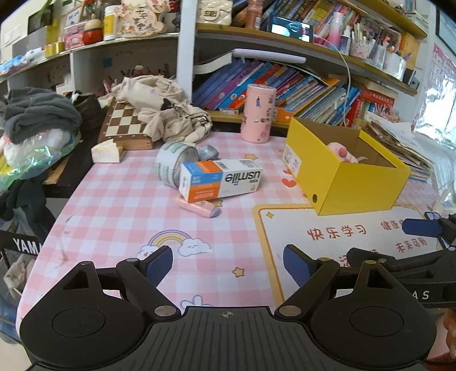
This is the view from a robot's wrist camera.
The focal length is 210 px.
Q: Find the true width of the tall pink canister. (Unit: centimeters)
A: 8.2
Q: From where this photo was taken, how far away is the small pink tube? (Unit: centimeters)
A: 34.6
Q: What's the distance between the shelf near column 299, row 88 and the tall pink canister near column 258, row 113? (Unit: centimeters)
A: 25.2
